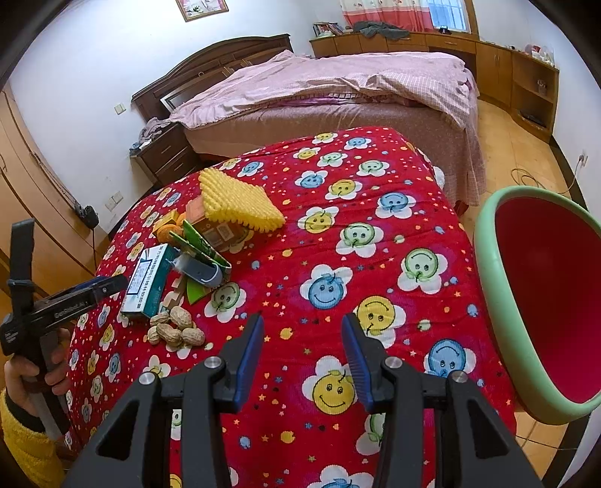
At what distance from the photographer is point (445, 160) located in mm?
600

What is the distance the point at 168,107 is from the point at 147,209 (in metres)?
1.823

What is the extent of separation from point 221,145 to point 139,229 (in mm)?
1236

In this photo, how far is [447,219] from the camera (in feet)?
0.562

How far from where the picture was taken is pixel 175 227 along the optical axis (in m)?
0.255

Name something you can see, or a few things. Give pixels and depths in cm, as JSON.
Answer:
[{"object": "bin", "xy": [488, 259], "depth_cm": 12.0}]

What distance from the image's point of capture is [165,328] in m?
0.176

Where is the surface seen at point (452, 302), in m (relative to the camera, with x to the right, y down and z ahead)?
(0.102, 0.028, 0.130)

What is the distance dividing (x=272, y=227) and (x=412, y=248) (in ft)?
0.417

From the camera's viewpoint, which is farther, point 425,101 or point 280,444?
point 425,101

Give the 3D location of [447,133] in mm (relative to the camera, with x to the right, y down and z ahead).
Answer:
(457, -398, 532)

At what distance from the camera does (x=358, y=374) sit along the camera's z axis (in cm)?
8.1

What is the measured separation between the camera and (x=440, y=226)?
16.7cm

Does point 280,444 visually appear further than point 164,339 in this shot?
No

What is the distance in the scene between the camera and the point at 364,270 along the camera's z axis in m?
0.170

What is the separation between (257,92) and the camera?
1.044 m

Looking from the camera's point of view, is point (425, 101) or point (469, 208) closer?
point (425, 101)

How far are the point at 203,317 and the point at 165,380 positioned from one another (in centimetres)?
12.2
